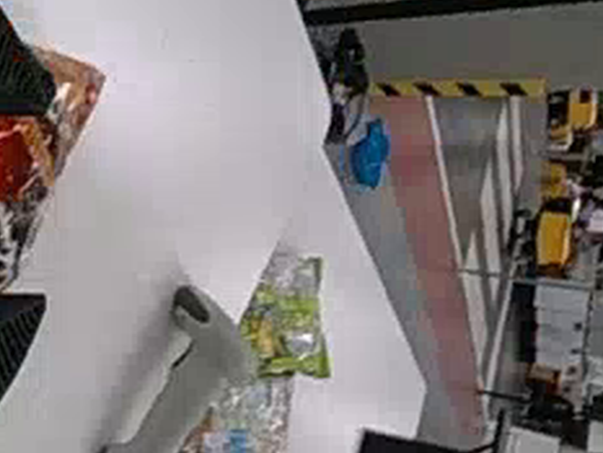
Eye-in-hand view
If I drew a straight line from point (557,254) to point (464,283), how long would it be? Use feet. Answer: 12.1 ft
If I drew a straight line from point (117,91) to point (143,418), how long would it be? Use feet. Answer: 0.9 ft
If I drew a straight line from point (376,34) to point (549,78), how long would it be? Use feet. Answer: 2.4 ft
